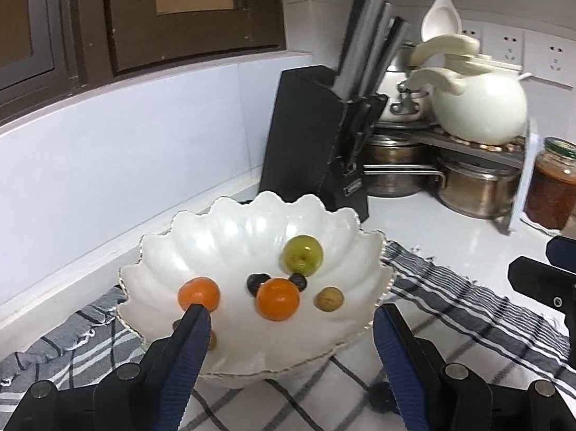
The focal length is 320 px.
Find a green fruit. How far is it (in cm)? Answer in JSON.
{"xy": [301, 254], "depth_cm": 36.5}
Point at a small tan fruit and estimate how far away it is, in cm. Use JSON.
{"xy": [329, 299], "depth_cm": 32.3}
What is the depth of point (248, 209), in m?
0.439
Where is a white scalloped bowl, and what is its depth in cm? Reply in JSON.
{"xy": [243, 232], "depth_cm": 43.2}
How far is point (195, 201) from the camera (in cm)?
47.5
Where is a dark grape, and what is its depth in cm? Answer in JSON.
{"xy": [382, 394], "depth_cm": 23.2}
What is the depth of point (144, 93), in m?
0.354
